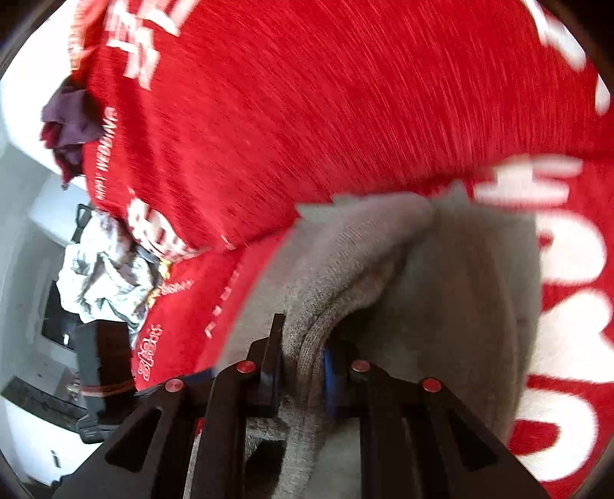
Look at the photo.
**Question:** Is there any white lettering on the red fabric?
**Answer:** Yes, there is white lettering on the red fabric.

**Question:** What's the front-to-back distance from the grey garment @ (441,291) to the point at (253,169), relative to the camera (m)?
**Answer:** 0.096 metres

**Question:** How do the point at (395,191) and the point at (263,227) compare, which is closer to the camera?
**Answer:** The point at (395,191)

**Question:** Could you estimate how far the point @ (326,114) is from the camera (m)?
**Answer:** 0.154 metres

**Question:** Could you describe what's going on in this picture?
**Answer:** A black gripper is reaching toward a rumpled grey piece of fabric lying on a bright red surface with white lettering and patterns. Further back on the left, a dark bundled cloth and a pale patterned cloth can be seen. The view is curved, as if taken through a wide-angle lens.

**Question:** I'd like to know which is nearer the camera: the point at (251,263) or the point at (481,253).
**Answer:** The point at (481,253)

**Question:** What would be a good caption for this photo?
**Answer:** A black gripper reaches for crumpled grey fabric on a red, white-patterned covering.

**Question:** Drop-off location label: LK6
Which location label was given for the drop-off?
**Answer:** The drop-off location label is LK6.

